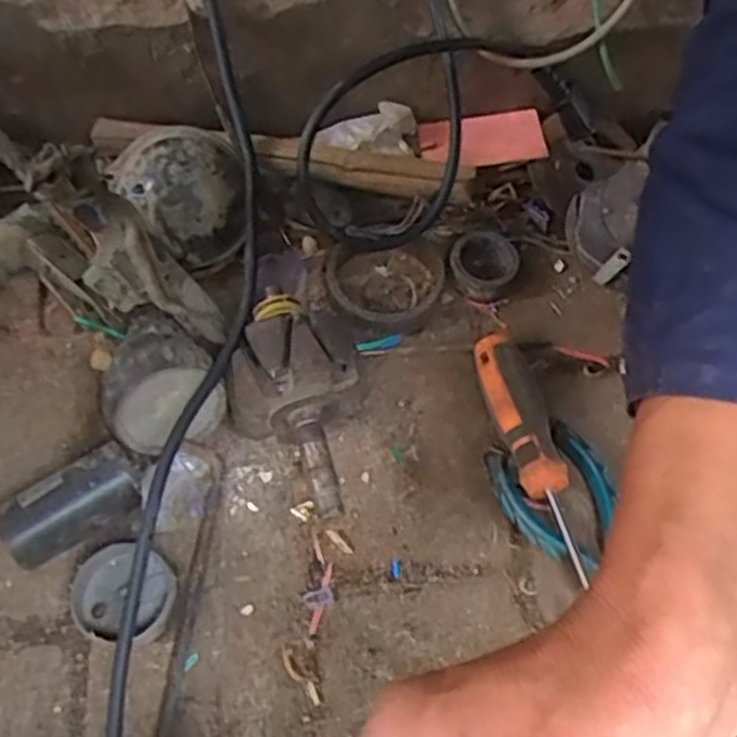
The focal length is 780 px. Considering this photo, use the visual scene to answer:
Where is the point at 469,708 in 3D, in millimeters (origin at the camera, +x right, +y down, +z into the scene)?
(27, 92, 211)

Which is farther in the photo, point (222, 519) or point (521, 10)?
point (521, 10)

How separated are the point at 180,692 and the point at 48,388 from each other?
0.210 m

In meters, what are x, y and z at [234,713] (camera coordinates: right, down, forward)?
(-0.071, 0.184, 0.415)

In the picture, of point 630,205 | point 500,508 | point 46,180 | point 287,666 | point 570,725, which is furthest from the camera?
point 630,205

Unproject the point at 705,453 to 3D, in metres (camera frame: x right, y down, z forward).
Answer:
(0.095, 0.024, 0.221)

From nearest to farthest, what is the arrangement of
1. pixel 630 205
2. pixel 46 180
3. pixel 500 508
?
1. pixel 46 180
2. pixel 500 508
3. pixel 630 205

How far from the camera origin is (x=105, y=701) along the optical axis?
416 millimetres

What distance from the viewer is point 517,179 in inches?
22.90

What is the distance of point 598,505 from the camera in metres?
0.471

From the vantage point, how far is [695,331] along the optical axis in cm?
23.0

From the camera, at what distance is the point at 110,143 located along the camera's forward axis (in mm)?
542

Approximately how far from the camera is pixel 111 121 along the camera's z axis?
536 mm

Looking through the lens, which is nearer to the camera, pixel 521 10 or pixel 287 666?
pixel 287 666

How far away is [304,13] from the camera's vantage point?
492 millimetres

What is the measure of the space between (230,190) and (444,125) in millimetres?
183

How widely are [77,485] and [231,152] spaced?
221 millimetres

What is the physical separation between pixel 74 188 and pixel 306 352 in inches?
5.82

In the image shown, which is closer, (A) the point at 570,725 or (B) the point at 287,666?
(A) the point at 570,725

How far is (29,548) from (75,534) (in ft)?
0.078

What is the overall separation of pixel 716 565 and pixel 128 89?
481 mm

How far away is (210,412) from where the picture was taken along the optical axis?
46.7 cm

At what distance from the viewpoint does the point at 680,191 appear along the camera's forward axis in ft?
0.842
